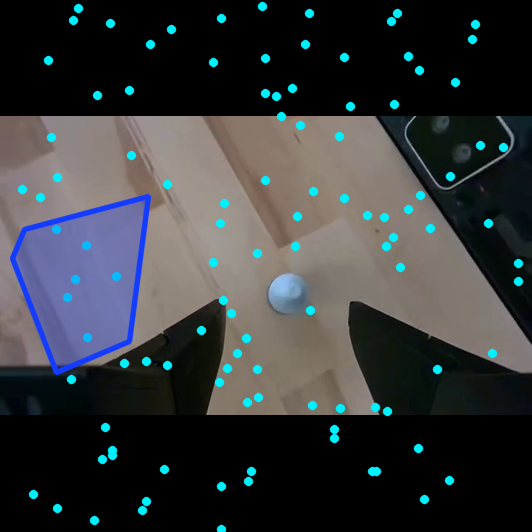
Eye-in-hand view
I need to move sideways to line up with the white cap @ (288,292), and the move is 0.2cm to the left.
